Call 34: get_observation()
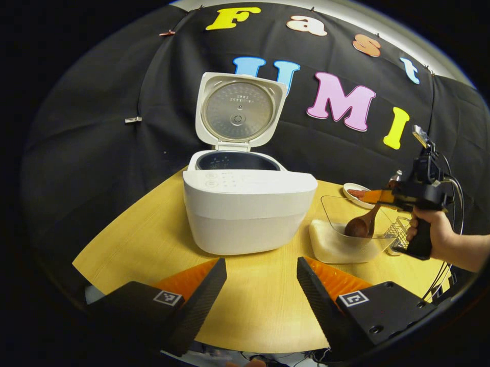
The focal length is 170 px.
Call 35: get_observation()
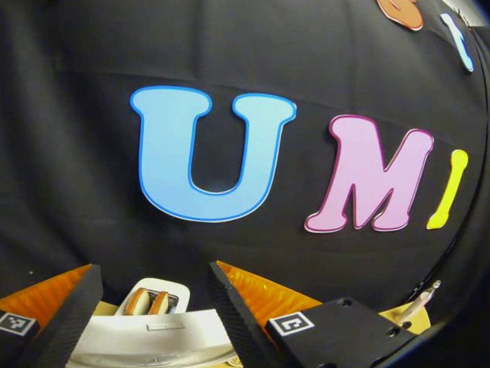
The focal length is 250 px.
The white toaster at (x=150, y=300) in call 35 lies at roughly 41.6 centimeters from the camera.
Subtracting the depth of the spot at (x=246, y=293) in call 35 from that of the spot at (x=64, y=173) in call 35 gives 30.9 centimeters.
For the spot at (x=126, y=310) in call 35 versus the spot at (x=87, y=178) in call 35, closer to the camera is the spot at (x=126, y=310) in call 35.
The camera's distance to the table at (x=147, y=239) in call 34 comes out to 30.2 centimeters.
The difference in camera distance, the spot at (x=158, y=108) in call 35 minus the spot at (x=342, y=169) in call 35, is -9.0 centimeters.
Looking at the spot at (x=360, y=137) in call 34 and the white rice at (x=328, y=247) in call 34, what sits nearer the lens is the white rice at (x=328, y=247) in call 34.
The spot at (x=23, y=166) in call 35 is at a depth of 39.5 centimeters.
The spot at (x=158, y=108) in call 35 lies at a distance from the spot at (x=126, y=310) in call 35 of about 44.4 centimeters.
